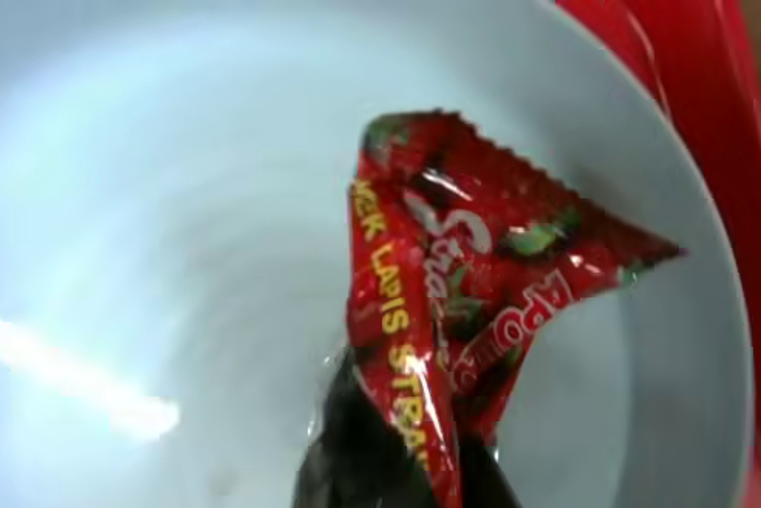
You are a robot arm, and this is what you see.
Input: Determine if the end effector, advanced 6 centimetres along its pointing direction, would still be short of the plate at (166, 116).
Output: Nope.
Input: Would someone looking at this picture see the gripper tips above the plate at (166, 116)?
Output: Nope.
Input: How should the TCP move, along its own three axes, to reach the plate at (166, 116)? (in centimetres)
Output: left by 5.7 / up by 5.8 / forward by 3.3
